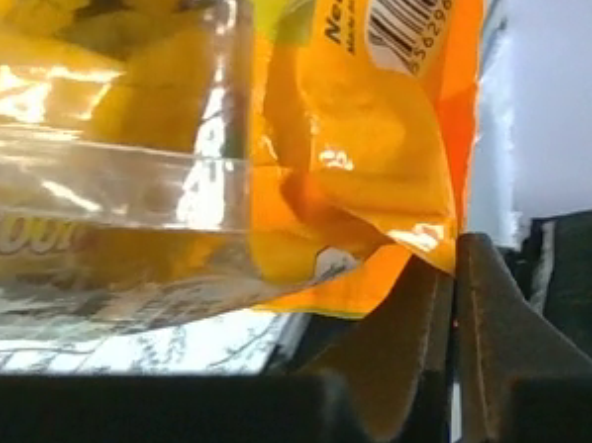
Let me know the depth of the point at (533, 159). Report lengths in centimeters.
About 70.5 cm.
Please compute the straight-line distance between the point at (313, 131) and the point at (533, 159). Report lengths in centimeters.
About 61.5 cm.
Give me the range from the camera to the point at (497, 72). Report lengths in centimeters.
About 60.4 cm.
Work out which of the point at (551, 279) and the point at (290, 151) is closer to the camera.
The point at (290, 151).
